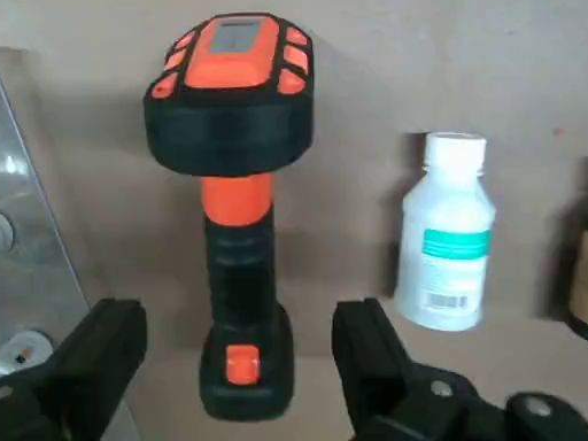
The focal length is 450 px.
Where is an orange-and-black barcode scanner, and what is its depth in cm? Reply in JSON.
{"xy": [234, 188], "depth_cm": 18.0}
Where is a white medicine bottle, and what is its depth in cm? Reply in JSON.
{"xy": [449, 233], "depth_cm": 21.9}
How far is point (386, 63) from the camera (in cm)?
24.3
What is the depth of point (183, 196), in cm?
26.6
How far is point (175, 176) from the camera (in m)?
0.263
